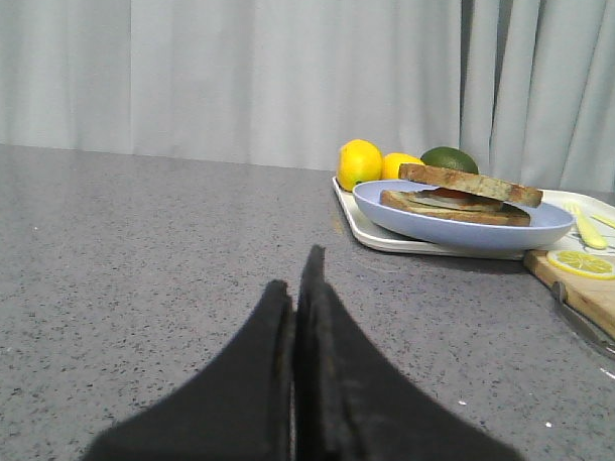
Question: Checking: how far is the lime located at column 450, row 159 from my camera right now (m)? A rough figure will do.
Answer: 0.66

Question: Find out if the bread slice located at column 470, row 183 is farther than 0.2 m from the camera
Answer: yes

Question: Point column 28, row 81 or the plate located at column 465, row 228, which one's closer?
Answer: plate located at column 465, row 228

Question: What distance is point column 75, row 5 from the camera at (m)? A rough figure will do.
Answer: 0.69

